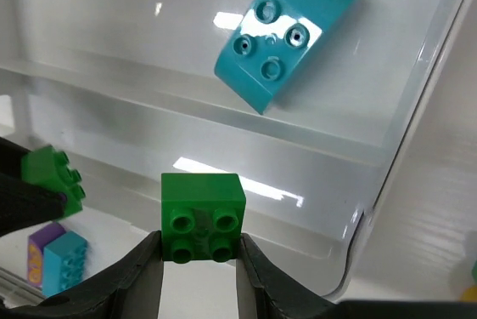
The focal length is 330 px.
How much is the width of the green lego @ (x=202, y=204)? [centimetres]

3.1 cm, roughly.

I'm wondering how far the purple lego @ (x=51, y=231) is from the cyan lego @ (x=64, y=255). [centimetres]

Close to 3.3 cm.

